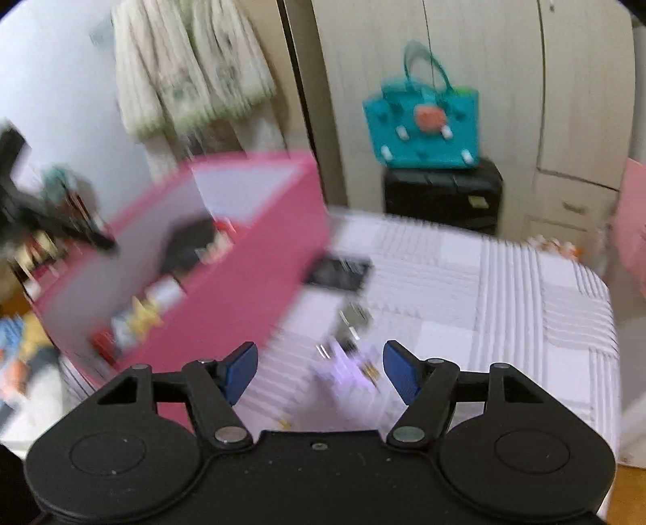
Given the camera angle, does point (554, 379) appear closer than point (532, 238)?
Yes

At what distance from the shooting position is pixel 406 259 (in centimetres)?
33.0

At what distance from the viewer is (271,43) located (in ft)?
2.898

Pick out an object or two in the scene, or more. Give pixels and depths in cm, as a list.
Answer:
- black card (339,273): 32.1 cm
- yellow starfish (143,315): 29.0 cm
- bed cover (505,291): 27.0 cm
- pink box (242,250): 21.8 cm

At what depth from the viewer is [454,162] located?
724mm

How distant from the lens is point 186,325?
0.583 ft

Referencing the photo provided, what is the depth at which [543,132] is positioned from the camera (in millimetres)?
649

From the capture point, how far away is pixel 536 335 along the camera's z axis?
0.226 meters

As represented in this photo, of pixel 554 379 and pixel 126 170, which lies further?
pixel 126 170

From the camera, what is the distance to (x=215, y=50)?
31.03 inches

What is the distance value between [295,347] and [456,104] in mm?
711

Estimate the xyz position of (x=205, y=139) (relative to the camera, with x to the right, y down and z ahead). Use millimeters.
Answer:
(-572, -714, 1322)

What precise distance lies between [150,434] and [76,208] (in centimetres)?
140.4

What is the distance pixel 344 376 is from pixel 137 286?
0.928 ft

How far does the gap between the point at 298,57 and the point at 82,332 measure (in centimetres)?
81.2

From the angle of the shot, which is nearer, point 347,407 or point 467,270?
point 347,407

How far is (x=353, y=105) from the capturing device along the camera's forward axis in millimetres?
880

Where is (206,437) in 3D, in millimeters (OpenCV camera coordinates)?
(-24, 33, 55)
